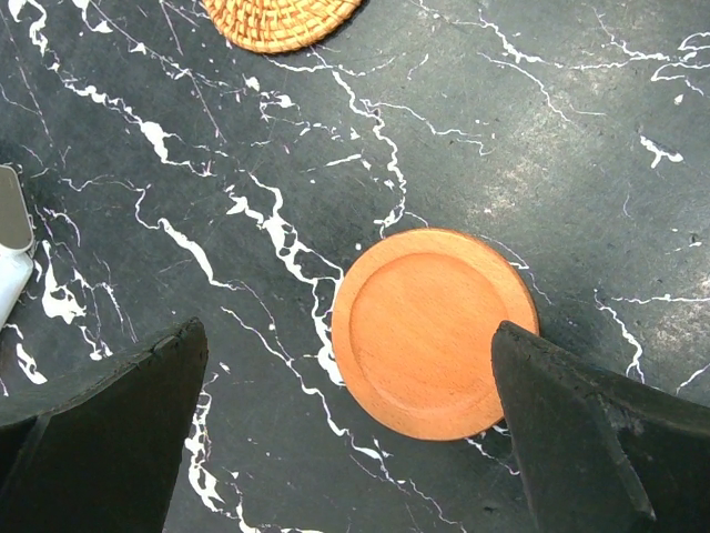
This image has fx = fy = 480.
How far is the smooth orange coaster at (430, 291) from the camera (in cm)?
20.7
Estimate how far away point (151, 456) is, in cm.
10.6
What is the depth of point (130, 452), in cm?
9.6
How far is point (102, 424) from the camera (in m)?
0.08
